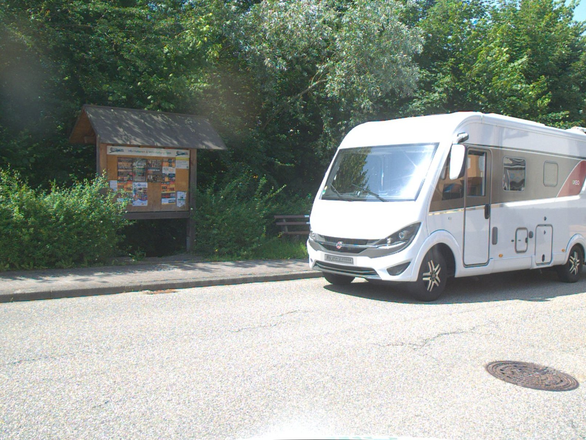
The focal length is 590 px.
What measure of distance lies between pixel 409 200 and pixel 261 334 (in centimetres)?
363

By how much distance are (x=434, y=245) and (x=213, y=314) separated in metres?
3.29

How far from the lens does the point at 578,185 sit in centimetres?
1094

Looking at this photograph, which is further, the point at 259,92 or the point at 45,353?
the point at 259,92

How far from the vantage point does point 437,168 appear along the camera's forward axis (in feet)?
34.6

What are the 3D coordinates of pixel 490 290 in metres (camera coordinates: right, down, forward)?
(3.23, 1.10, 9.54)

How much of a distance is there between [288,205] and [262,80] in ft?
12.3

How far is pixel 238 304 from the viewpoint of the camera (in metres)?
7.61

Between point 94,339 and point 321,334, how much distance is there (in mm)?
2197

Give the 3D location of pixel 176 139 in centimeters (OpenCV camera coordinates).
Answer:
(-217, -143, 1112)

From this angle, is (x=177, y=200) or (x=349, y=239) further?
(x=177, y=200)

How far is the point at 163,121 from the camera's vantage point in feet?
37.3

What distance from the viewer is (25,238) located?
877 cm

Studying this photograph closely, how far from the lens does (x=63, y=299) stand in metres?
7.77

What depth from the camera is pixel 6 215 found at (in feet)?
28.5

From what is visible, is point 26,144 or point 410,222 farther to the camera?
point 26,144

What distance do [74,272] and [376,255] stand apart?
4.55 m

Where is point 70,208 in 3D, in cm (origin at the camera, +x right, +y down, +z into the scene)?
(-340, -18, 924)

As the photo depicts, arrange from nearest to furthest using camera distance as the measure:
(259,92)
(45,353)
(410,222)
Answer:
(45,353) → (410,222) → (259,92)

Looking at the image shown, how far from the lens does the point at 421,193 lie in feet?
33.9

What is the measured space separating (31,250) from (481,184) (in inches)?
270

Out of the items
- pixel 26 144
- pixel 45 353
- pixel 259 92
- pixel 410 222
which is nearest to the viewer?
pixel 45 353

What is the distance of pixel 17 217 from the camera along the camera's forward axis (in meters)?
8.77
